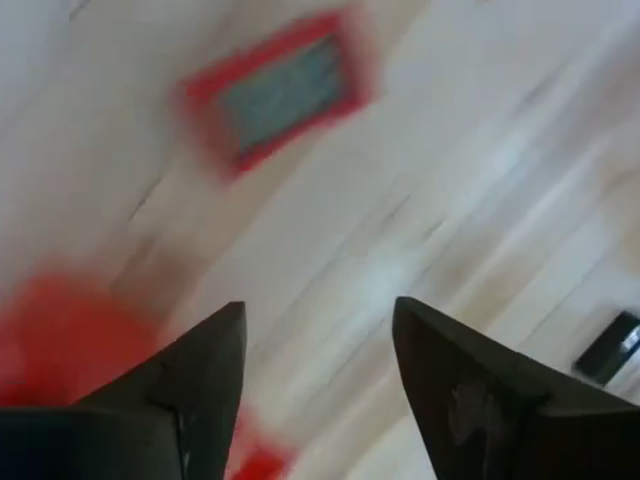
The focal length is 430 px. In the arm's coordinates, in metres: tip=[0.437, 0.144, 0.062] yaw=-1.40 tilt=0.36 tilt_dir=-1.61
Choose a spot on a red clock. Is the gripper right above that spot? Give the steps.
Red clock: at (287, 87)
Going straight down, the gripper lands at: (249, 222)
Offset right in the picture ≈ 0.013 m
Offset up in the picture ≈ 0.051 m
Picture right, in the arm's axes = (cos(yaw), sin(yaw)) = (cos(-1.40), sin(-1.40)) = (0.170, -0.985)
Picture up, in the arm's axes = (-sin(yaw), cos(yaw)) = (0.985, 0.170)
Move = offset right · picture right + offset up · picture up = 0.013 · (0.170, -0.985) + 0.051 · (0.985, 0.170) = (0.052, -0.004) m
Goal = tip + move = (0.437, 0.144) + (0.052, -0.004) = (0.489, 0.140) m
Distance to move = √(0.052² + (-0.004)²) = 0.052 m
Lined up (within 0.02 m)? 0.052 ≥ 0.02, so no
